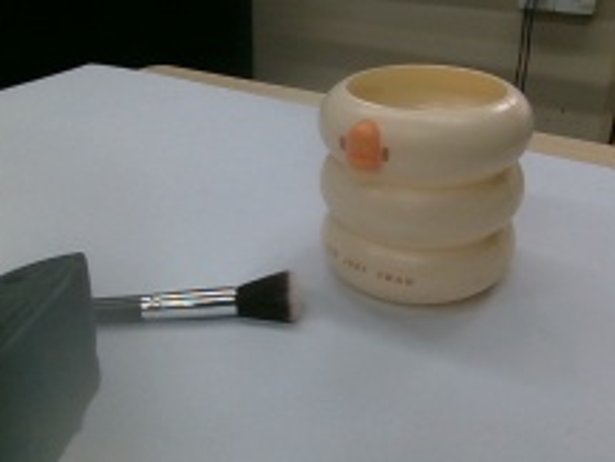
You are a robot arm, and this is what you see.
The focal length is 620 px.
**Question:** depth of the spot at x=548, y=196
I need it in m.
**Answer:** 0.405

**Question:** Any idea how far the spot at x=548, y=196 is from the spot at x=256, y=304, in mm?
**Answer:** 223

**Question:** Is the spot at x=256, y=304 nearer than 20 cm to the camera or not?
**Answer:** No.

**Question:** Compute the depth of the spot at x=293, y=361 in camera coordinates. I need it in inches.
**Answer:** 10.7

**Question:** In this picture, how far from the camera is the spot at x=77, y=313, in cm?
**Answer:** 8.5

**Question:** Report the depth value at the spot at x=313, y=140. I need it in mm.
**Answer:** 506

